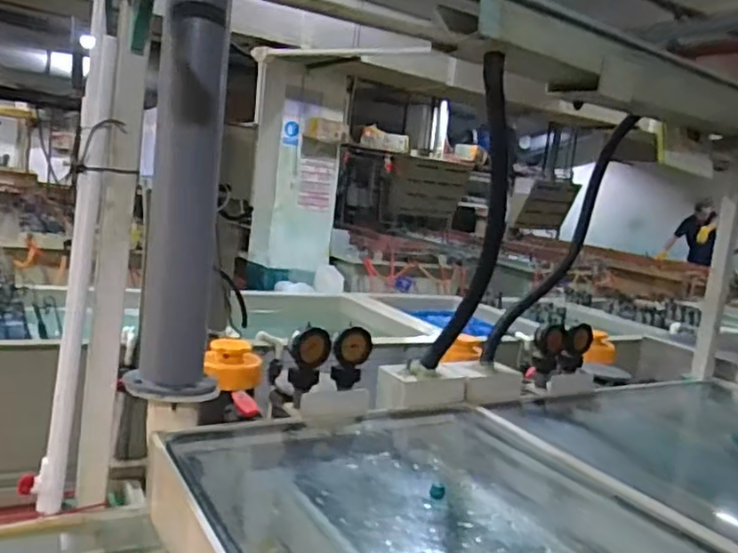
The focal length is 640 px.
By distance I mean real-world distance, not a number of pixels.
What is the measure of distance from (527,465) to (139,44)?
94.9 cm

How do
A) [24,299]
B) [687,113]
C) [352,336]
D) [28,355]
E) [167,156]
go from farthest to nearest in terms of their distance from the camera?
[24,299] > [28,355] > [687,113] > [352,336] > [167,156]

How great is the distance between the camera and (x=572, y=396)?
1.490m

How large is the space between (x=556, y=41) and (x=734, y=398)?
129.0cm

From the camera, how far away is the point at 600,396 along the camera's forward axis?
1.488m

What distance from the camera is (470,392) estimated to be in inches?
53.44

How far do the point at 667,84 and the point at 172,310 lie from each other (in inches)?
50.27

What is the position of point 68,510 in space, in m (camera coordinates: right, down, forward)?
(-0.460, 0.359, 0.980)

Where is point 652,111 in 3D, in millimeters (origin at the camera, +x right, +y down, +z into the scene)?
(718, -418, 1620)

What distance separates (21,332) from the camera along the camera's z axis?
2.327m

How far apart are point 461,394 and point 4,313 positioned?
181.4 centimetres

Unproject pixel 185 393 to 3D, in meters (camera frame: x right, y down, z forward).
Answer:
(-0.308, 0.196, 1.073)

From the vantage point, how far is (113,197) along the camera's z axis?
945 millimetres

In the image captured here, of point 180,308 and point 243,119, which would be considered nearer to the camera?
point 180,308

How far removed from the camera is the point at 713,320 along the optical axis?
1781 mm

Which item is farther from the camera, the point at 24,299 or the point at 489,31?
the point at 24,299

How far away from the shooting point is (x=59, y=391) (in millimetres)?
975

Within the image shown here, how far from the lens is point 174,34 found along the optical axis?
1.074 m

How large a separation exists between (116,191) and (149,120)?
0.773 feet

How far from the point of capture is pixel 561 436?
1.303 m

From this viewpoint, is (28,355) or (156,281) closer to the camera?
(156,281)

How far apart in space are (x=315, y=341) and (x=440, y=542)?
46.3 cm

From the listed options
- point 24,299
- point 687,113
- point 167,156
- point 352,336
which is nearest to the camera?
point 167,156
